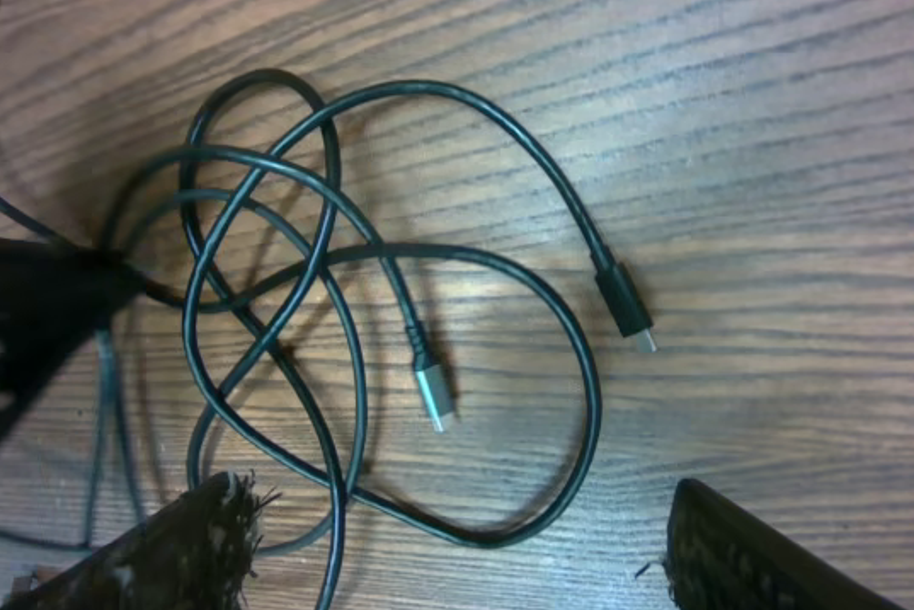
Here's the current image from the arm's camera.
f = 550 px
sideways move needed to align with the plug seen at (622,297)? Roughly is fine. Write numbers in words.

right five centimetres

Please estimate how far the plug seen at (622,297) lies ahead of the gripper tips along its pointing axis. Roughly is fine. Write numbers in words.

nine centimetres

